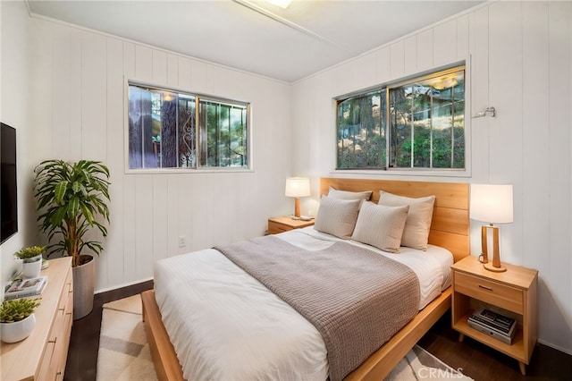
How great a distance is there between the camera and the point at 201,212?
11.2ft

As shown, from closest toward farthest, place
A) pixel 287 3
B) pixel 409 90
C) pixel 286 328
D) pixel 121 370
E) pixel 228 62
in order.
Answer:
pixel 286 328, pixel 121 370, pixel 287 3, pixel 409 90, pixel 228 62

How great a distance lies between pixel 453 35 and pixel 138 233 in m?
3.76

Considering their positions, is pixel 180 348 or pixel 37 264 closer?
pixel 180 348

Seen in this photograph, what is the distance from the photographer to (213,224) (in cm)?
353

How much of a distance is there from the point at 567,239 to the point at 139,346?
3199 mm

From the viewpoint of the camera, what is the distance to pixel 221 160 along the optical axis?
371 centimetres

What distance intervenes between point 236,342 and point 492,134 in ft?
8.15

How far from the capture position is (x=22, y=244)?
205 centimetres

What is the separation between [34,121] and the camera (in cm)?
234

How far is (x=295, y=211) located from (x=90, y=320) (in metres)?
2.56

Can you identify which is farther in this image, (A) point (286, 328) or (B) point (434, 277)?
(B) point (434, 277)

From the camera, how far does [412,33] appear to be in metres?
2.65

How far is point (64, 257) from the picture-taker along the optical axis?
2.29 metres

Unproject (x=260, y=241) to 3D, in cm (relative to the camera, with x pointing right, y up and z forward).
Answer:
(-25, -49, 255)

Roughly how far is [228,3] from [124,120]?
1.63 m

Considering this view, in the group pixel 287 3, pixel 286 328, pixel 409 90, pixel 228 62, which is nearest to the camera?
pixel 286 328

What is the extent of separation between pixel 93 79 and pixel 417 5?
311 cm

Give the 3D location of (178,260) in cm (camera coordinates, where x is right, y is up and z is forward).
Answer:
(-85, -55, 207)

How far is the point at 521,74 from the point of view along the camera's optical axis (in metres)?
2.04

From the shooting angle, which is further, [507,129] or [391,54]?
[391,54]

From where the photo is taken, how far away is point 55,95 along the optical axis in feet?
8.06

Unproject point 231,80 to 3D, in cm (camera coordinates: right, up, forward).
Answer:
(-74, 150, 360)
